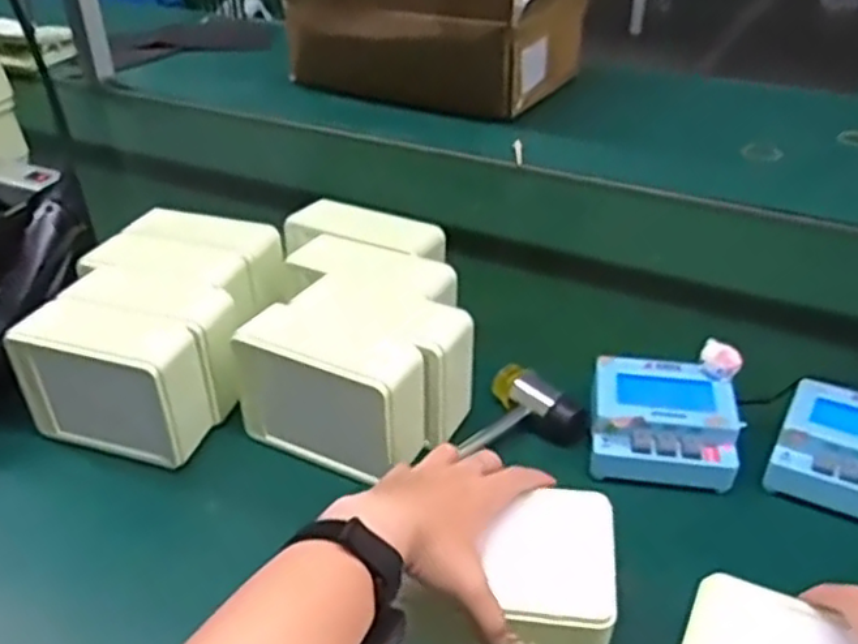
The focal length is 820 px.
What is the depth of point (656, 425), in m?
0.603
